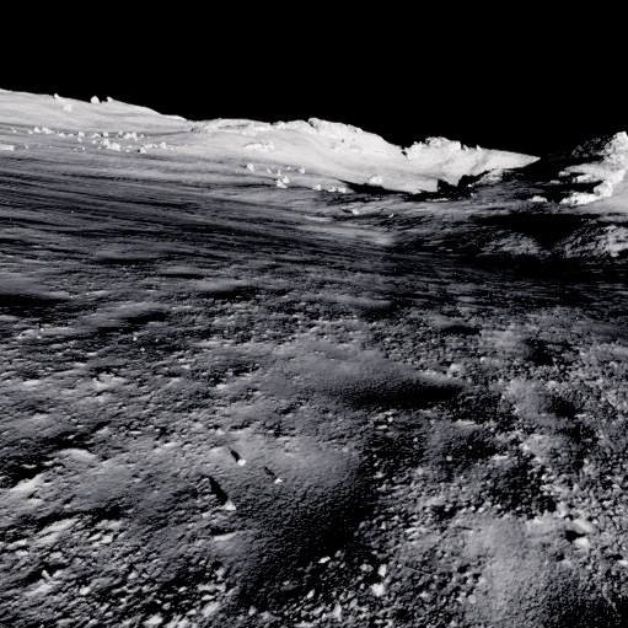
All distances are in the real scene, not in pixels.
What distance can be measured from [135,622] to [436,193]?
215 feet

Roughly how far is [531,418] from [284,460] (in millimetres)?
2173

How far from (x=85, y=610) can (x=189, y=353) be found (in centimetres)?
224

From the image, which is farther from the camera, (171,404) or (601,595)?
(171,404)

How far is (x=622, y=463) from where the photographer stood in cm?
269

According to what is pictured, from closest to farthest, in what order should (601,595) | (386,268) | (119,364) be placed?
(601,595)
(119,364)
(386,268)

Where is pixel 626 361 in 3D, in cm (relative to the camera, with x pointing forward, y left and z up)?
(495, -412, -64)

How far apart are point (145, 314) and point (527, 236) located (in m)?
30.1

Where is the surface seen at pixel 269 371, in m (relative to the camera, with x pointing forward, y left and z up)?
(3.38, 0.37, -0.50)

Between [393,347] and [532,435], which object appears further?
[393,347]

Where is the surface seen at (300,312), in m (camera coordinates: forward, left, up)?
(5.13, 0.16, 0.01)

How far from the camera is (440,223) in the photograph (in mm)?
34891

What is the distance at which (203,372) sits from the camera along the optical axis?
320 cm

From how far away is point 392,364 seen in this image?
153 inches

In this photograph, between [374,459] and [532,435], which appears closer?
[374,459]

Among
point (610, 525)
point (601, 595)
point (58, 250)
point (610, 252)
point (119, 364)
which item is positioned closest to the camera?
point (601, 595)

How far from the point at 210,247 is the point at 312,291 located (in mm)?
3884

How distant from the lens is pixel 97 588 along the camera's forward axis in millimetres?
1487

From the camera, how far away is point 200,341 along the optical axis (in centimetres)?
381

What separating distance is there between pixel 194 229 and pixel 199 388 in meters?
10.7

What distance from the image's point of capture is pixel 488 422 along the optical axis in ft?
9.91

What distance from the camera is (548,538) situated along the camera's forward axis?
1953mm

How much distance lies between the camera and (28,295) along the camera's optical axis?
4.33m
